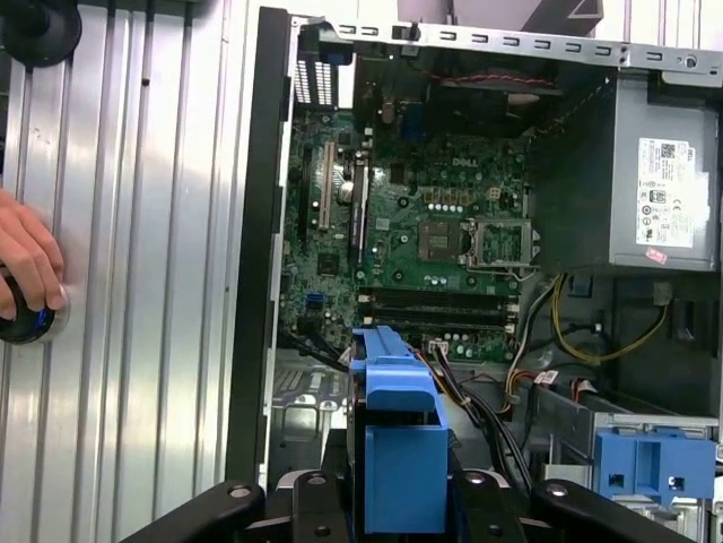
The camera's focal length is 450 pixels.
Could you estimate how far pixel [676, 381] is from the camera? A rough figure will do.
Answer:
36 centimetres
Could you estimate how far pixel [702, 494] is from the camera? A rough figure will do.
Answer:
30 centimetres
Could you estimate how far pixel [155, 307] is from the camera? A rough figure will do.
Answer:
47 centimetres
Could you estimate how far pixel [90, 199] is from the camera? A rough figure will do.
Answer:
47 centimetres
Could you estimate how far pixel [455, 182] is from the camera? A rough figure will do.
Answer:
46 centimetres
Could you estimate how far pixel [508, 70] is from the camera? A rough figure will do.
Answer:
32 centimetres
